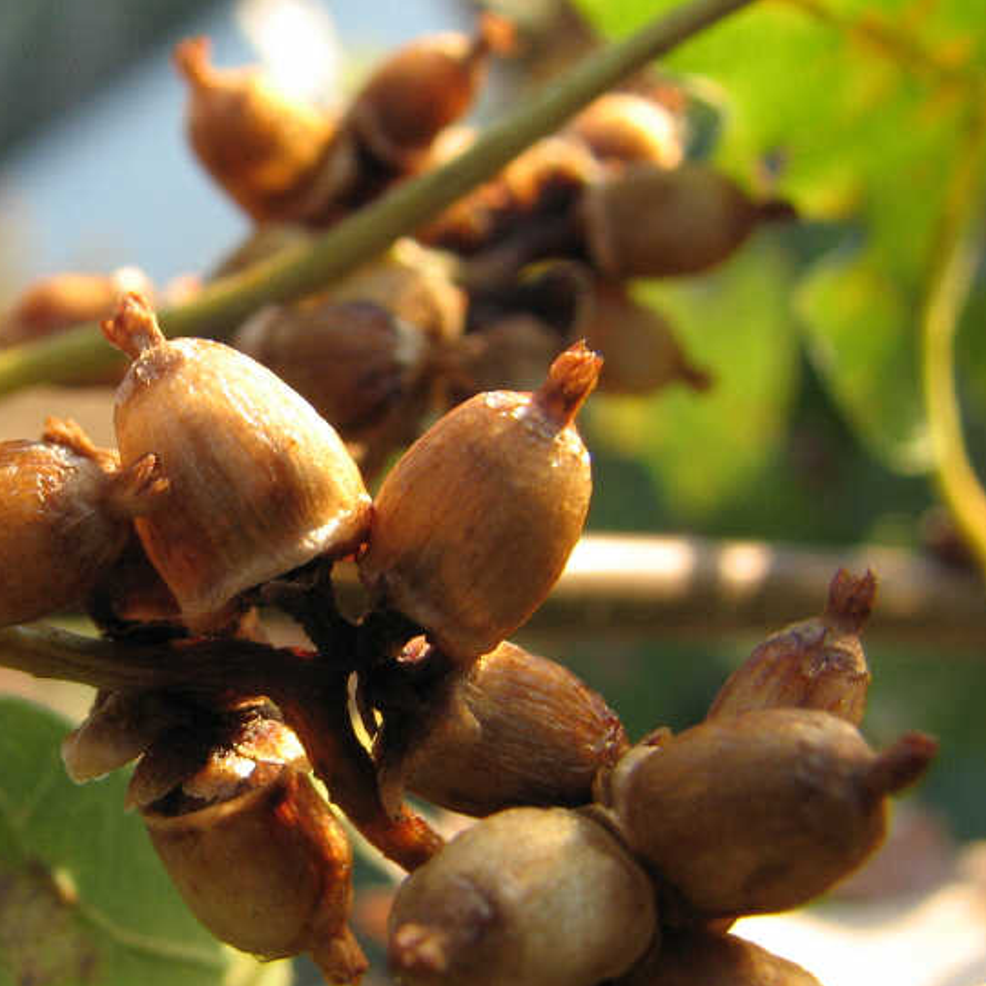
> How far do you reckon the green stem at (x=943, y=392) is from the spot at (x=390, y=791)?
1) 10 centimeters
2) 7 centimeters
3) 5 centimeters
3
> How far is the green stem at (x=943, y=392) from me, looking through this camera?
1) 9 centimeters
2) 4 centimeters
1
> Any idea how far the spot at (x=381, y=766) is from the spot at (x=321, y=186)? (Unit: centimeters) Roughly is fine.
3 centimeters
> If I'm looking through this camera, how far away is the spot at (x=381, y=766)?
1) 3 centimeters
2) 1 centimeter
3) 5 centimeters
3
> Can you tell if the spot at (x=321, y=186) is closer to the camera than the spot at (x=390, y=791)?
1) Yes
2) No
2
